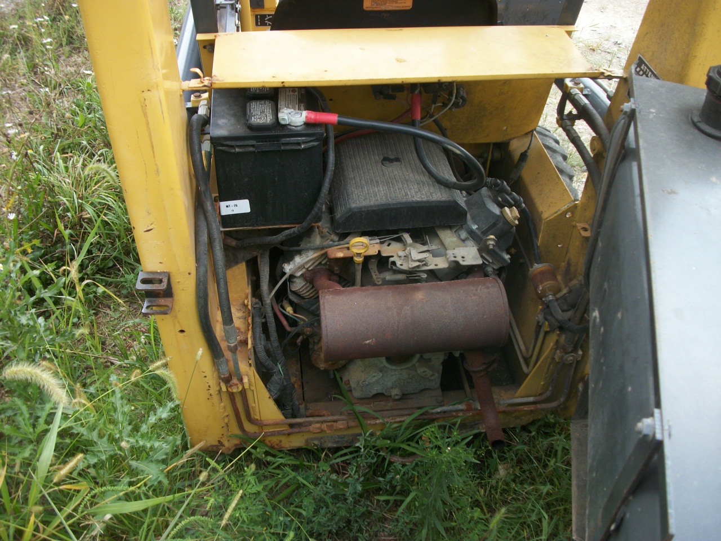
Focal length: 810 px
the rusty exhaust pipe at (413, 318) long side (meters) = 0.32
range to the battery (meters) = 1.35
width across the battery (meters) = 0.18
the black plastic air filter cover physical width (meters) = 0.24
